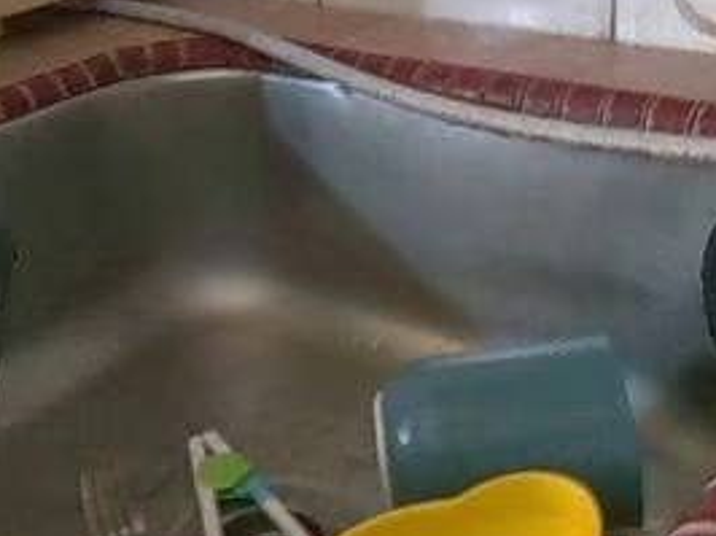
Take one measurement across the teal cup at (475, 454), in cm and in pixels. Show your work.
Physical span ≈ 9.8 cm
Edges: (379, 468), (638, 432)
Span in the image = √((638 - 379)² + (468 - 432)²) = 261 px
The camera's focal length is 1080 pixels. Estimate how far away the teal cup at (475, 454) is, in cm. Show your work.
Distance = focal length · physical span / span in the image = 1080 · 9.8 / 261 = 40.6 cm
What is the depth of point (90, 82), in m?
0.59
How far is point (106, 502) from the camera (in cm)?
50.1
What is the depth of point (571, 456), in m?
0.40
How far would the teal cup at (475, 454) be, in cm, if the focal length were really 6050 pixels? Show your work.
Distance = focal length · physical span / span in the image = 6050 · 9.8 / 261 = 227.2 cm
